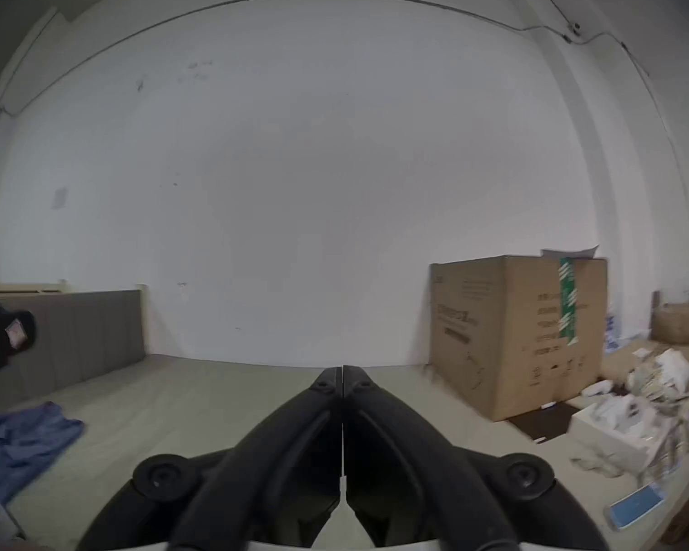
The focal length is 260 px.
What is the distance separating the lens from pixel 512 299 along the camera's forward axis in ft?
2.001

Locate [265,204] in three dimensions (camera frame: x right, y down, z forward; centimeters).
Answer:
(-38.2, -34.1, 118.2)

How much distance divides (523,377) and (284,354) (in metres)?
0.998

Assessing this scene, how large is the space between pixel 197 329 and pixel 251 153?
94.6cm

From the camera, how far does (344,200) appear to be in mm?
1202

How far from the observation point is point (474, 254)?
4.057ft

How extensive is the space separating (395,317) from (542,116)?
1.813 meters

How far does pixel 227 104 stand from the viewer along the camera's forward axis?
1.166 metres

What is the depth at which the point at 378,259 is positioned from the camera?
1.211 m

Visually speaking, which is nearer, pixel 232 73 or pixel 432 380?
pixel 432 380

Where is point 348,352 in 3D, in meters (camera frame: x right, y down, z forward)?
(0.020, 0.368, 1.199)

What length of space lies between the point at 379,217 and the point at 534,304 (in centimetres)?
79.7

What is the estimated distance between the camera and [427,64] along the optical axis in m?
1.231

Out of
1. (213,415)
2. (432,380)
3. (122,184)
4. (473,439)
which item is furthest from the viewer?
(122,184)

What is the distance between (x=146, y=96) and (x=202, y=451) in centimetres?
204.6

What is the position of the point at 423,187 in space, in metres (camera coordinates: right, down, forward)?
(0.402, -0.444, 1.223)

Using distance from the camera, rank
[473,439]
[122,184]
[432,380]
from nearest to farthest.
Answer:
[473,439], [432,380], [122,184]

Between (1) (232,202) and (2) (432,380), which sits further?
(1) (232,202)

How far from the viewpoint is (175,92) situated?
3.747ft

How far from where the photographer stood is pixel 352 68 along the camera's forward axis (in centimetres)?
120.6

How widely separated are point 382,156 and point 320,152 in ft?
1.027

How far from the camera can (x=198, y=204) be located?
1162mm
